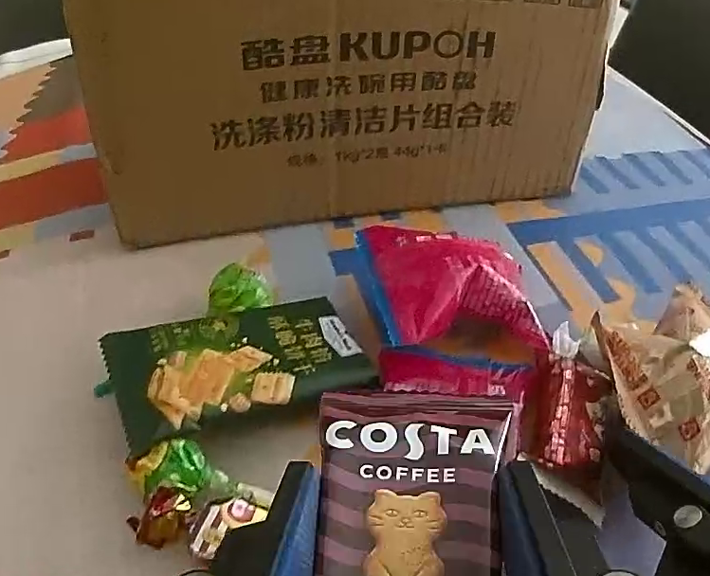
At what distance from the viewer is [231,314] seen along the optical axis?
0.664ft

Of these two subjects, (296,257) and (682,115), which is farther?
(682,115)

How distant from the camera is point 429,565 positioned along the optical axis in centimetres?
10.3

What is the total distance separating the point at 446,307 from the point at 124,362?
108 mm

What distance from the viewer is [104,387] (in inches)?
7.96

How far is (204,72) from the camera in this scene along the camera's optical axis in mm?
211

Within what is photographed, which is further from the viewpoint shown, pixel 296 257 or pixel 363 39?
pixel 296 257

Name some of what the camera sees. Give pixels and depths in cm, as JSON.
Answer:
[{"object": "small red packet", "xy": [568, 415], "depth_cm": 16.9}, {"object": "cardboard box", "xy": [340, 66], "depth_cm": 22.1}, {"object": "green cracker packet", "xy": [227, 377], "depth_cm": 17.6}, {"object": "pink packet", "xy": [454, 293], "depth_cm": 19.2}, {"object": "gold packet", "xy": [690, 382], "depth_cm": 15.5}]

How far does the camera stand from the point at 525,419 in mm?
177

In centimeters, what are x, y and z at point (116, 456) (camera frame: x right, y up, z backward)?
(-8.3, -5.6, -18.2)

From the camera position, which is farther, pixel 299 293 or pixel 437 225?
pixel 437 225

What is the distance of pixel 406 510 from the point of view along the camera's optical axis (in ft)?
0.365

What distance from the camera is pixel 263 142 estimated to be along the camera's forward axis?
0.238 m

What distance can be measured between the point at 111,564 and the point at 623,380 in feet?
0.555

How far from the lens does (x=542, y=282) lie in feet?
0.798

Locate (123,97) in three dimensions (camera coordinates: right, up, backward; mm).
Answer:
(-92, 76, -209)

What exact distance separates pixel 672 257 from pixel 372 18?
0.181 m

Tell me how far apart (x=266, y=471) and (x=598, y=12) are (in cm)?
22.6
